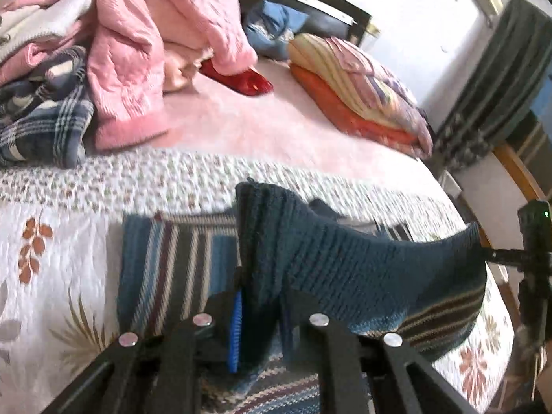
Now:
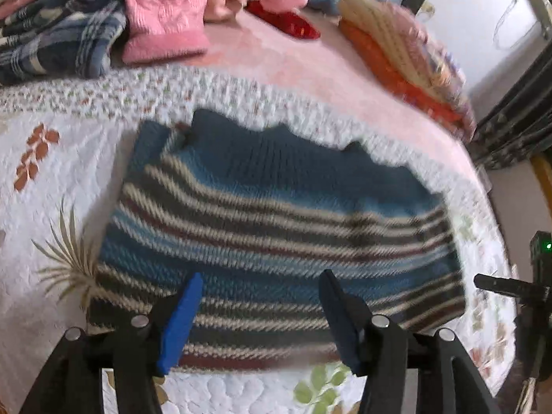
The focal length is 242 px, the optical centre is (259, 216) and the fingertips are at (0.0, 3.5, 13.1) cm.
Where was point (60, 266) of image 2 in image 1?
[79, 351]
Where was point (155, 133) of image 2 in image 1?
[139, 226]
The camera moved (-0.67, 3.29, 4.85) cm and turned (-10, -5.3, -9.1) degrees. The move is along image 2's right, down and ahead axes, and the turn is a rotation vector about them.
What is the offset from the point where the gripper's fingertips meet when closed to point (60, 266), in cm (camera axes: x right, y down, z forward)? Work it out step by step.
Same point in image 1: (79, 351)
Lens distortion: too large to triangulate
Depth ≈ 16.8 cm
Right of the camera ≈ -19.0 cm
Down from the camera ≈ 4.8 cm
From the fingertips = (right, down, depth) - fingertips = (-19.0, 4.8, 16.8) - (0.0, 3.5, 13.1) = (-19.0, 1.3, 3.7) cm
Between the fingers? no
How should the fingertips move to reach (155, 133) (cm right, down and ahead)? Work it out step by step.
Same point in image 1: (139, 226)
Lens distortion: too large to triangulate
Depth ≈ 23.1 cm
Right of the camera ≈ -11.2 cm
Down from the camera ≈ -8.8 cm
From the fingertips = (right, down, depth) - fingertips = (-11.2, -8.8, 23.1) - (0.0, 3.5, 13.1) = (-11.2, -12.3, 10.0) cm
Between the fingers? no
